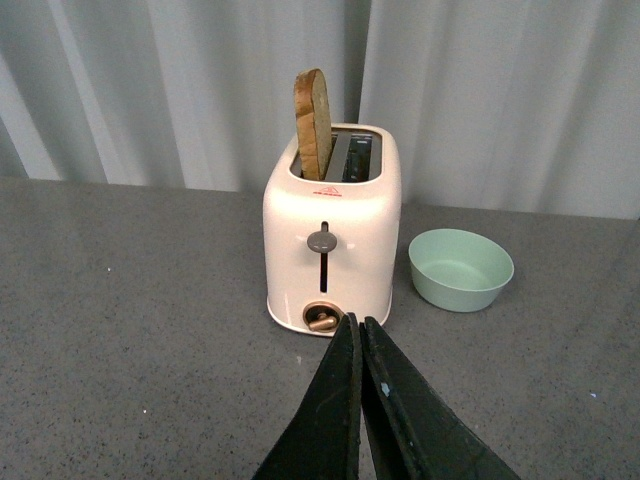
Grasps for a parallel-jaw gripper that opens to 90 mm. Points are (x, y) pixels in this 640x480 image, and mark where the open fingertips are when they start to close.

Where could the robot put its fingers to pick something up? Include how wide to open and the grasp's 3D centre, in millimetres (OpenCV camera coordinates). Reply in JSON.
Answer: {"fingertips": [[474, 283], [525, 305]], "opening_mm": 59, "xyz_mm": [205, 55, 455]}

